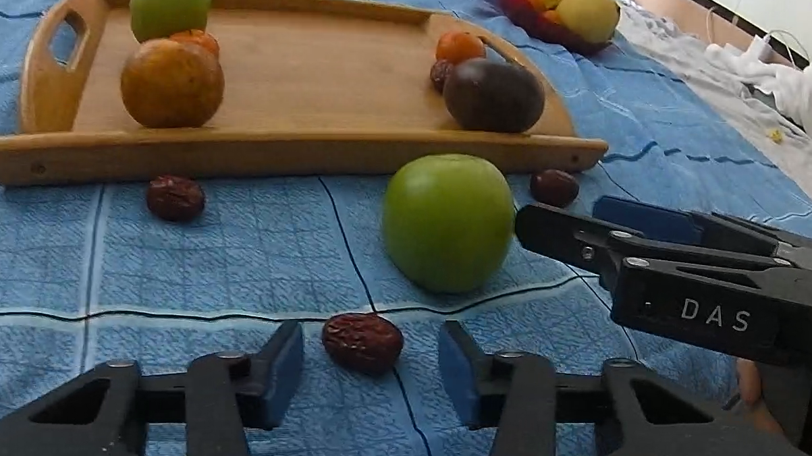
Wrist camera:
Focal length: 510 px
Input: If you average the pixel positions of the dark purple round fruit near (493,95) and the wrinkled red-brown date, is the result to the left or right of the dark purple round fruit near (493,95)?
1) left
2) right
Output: 1
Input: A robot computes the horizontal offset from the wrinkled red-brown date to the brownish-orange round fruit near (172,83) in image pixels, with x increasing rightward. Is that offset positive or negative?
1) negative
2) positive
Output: 1
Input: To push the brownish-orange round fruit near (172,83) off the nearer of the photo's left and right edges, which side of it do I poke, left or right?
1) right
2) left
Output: 1
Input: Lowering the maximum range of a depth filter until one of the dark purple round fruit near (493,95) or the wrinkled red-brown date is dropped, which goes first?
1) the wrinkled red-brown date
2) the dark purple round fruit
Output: 2
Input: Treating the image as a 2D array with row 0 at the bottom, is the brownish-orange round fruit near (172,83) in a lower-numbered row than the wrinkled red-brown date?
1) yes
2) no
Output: 2
